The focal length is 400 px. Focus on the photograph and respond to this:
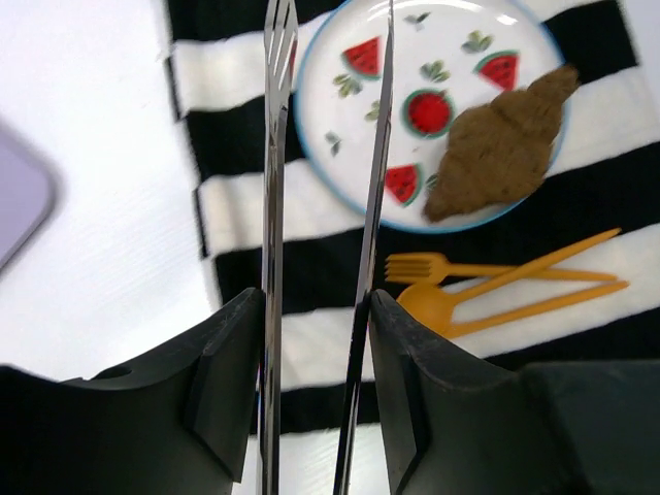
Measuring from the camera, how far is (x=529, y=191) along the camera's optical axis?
268mm

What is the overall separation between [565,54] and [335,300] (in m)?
0.264

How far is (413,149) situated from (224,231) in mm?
157

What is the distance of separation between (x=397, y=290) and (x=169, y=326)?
0.585 feet

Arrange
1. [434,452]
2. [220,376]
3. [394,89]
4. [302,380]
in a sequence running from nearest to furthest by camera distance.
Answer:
[434,452] → [220,376] → [302,380] → [394,89]

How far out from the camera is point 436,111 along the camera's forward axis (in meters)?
0.315

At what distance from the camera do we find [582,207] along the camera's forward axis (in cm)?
30.4

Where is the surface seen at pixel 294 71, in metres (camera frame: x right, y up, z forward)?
(-0.031, 0.146, 0.322)

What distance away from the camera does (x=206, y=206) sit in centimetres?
30.1

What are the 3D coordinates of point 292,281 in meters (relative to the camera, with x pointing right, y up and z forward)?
(-0.030, -0.021, 0.304)

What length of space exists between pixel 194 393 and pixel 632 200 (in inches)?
13.72

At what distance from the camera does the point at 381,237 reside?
0.303 m

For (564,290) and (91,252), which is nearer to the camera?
(564,290)

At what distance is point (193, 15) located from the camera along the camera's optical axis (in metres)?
0.326

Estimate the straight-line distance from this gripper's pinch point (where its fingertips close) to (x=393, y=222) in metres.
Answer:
0.165

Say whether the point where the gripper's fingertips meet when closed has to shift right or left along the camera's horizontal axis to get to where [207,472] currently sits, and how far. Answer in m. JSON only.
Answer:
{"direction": "left", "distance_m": 0.020}

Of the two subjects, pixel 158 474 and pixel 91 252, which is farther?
pixel 91 252

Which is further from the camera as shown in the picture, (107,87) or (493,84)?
(107,87)

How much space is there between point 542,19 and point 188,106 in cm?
29.0

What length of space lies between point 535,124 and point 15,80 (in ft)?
1.341

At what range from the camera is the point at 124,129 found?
0.331m

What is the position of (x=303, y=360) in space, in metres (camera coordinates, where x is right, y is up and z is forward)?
(-0.022, -0.079, 0.297)

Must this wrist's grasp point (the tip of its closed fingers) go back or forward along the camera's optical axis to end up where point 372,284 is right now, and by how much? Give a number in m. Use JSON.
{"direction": "forward", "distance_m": 0.149}

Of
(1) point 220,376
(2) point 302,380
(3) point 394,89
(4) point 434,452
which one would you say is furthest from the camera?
(3) point 394,89

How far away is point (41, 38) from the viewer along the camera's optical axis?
34.1 cm

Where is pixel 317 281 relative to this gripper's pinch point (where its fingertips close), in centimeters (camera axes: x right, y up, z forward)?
(-0.6, -0.5, 15.4)

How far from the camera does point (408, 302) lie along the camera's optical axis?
0.295m
